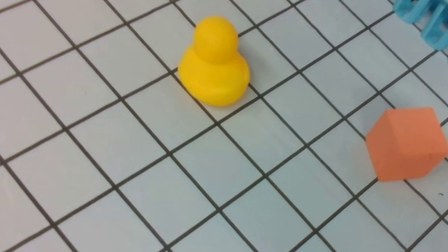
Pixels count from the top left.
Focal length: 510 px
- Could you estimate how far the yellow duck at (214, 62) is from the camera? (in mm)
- Approx. 336 mm.
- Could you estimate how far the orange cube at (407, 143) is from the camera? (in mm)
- Approx. 331 mm.
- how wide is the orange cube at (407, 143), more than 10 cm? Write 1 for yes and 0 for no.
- 0
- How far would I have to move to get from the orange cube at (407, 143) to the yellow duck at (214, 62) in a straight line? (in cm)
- Approx. 13.7 cm.
